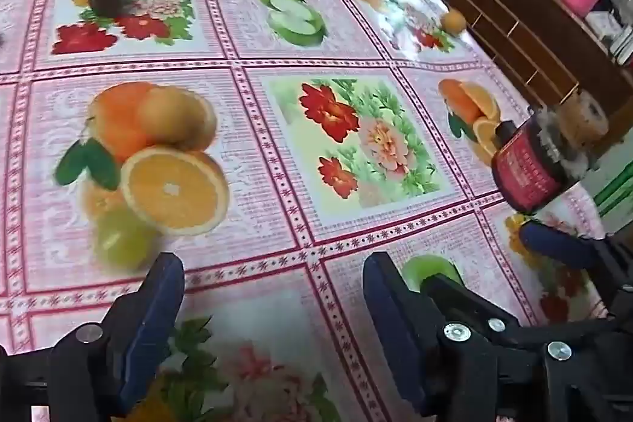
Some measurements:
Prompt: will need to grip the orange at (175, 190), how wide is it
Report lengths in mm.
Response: 48 millimetres

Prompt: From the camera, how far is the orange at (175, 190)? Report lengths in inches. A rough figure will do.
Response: 6 inches

